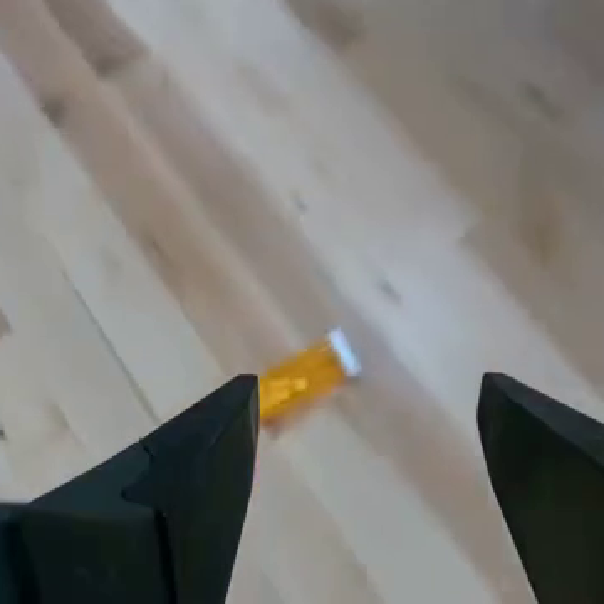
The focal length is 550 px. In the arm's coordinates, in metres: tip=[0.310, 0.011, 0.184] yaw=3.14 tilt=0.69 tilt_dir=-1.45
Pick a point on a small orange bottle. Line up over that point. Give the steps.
Small orange bottle: pixel (311, 374)
Where the gripper would land: (379, 455)
Gap right in the image ≈ -0.035 m
Gap up in the image ≈ 0.042 m
Image right, in the arm's axes = (cos(yaw), sin(yaw)) = (cos(3.14), sin(3.14)) = (-1.000, 0.002)
Image up, in the arm's axes = (-sin(yaw), cos(yaw)) = (-0.002, -1.000)
Move = gap right · image right + gap up · image up = -0.035 · (-1.000, 0.002) + 0.042 · (-0.002, -1.000) = (0.035, -0.042) m
New position = tip + move = (0.310, 0.011) + (0.035, -0.042) = (0.345, -0.031) m
Distance to move = √(0.035² + (-0.042)²) = 0.055 m
Already lined up (within 0.02 m)? 0.055 ≥ 0.02, so no
